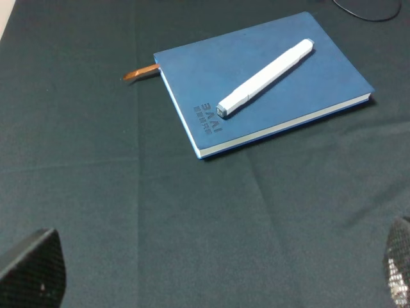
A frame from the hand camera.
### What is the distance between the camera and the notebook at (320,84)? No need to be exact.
43 cm.

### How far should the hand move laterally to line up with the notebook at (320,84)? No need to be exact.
Right 12 cm.

